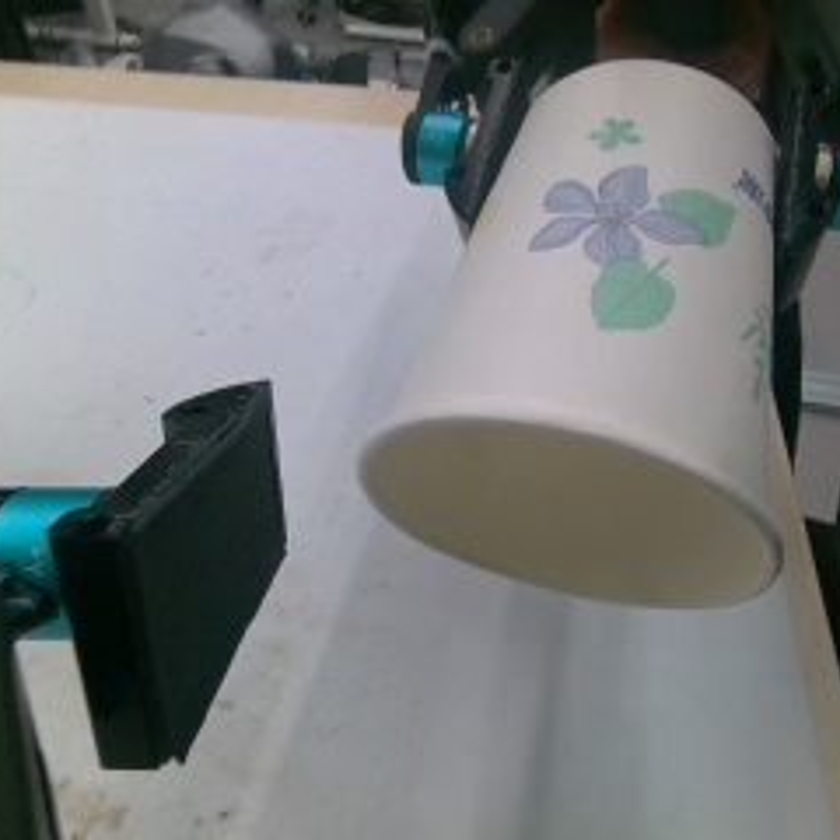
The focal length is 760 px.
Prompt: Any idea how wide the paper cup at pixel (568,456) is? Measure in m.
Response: 0.051m

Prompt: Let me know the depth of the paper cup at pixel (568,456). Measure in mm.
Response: 101mm

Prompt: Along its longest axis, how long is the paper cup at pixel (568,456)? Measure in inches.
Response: 3.7in

